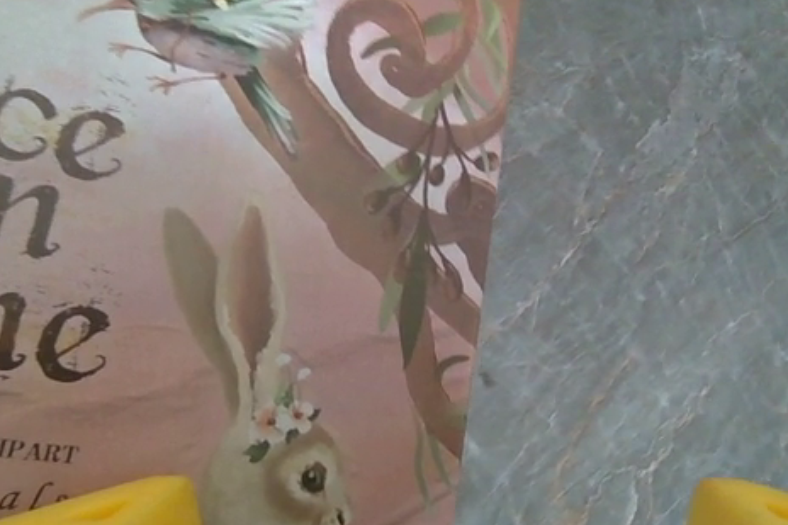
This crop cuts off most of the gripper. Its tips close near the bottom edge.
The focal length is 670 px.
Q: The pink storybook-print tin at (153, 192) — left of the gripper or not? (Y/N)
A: Y.
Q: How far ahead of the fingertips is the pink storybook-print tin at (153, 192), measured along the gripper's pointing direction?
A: Around 1.0 inches to go.
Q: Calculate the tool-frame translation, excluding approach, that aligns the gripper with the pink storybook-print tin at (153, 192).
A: Move the gripper 1.7 inches left and 1.5 inches up.
